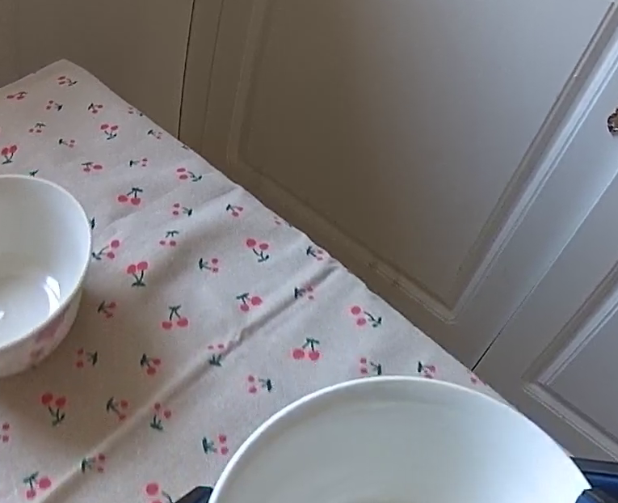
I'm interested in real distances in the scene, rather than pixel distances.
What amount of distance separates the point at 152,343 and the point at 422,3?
1.666ft

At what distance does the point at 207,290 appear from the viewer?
332 mm

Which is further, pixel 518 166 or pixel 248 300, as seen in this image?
pixel 518 166

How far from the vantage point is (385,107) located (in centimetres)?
74.2

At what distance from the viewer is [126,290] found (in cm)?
31.5

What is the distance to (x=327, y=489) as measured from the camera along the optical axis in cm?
14.7

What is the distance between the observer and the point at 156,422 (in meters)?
0.273

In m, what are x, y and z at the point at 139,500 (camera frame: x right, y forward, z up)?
(-0.079, 0.246, -0.108)

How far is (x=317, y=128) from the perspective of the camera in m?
0.837

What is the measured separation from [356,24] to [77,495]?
0.624m

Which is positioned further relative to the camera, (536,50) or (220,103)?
(220,103)

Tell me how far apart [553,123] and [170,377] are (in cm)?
49.3

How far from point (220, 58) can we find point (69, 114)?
0.517 meters

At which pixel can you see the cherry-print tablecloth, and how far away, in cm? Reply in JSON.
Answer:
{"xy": [45, 336], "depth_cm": 25.3}

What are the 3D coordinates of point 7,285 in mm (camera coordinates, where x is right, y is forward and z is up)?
(-169, 307, -13)

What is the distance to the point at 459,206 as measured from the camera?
29.10 inches

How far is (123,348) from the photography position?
294 millimetres

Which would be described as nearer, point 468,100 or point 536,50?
point 536,50
